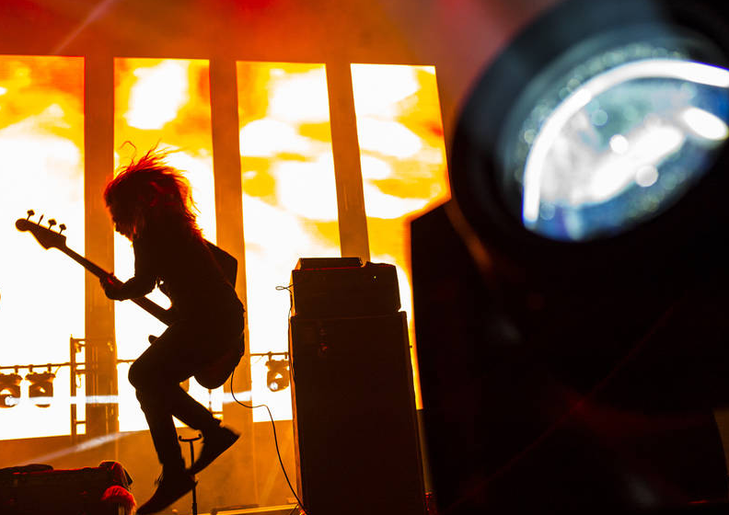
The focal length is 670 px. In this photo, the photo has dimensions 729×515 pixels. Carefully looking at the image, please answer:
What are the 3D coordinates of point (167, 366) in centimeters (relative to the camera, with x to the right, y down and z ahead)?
(-68, 38, 232)

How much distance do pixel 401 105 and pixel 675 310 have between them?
6598 millimetres

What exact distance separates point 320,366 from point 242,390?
144 inches

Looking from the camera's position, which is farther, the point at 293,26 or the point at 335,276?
the point at 293,26

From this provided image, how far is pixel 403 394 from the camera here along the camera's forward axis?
94.6 inches

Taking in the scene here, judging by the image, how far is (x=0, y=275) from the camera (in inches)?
224

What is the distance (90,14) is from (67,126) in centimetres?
121

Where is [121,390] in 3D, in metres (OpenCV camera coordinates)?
(-2.03, 1.11, 5.57)

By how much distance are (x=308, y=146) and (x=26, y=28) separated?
9.49 ft

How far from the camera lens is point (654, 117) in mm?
358

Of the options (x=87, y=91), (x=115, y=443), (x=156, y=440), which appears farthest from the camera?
(x=87, y=91)

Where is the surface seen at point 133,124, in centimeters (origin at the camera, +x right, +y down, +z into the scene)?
(-215, -124, 628)

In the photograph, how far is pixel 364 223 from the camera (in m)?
6.42

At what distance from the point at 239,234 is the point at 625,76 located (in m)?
5.92

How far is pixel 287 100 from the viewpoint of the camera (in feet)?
21.6

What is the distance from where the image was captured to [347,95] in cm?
678

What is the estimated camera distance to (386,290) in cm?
253

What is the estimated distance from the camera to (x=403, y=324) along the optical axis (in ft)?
8.13

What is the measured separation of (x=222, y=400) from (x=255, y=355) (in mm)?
582

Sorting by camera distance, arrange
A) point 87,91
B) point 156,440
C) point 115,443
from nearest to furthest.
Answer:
point 156,440 → point 115,443 → point 87,91

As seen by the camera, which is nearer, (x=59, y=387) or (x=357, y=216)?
(x=59, y=387)

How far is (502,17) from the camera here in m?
6.05

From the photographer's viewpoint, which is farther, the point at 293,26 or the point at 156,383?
the point at 293,26
